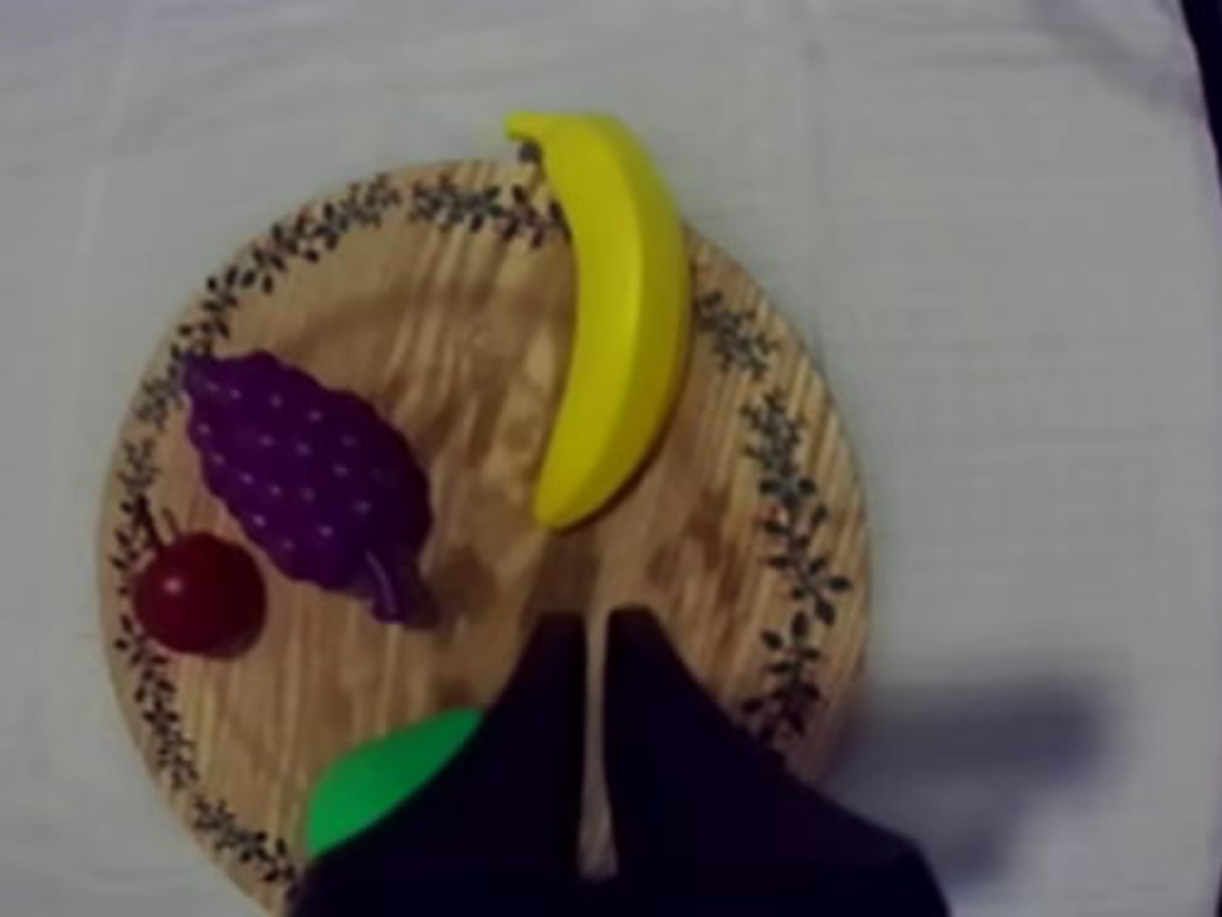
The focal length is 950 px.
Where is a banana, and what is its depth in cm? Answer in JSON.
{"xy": [628, 362], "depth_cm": 31.4}
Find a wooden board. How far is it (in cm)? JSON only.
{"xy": [401, 289], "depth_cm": 39.1}
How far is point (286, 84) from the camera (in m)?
0.43
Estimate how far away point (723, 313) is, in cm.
34.1
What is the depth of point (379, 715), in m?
0.37
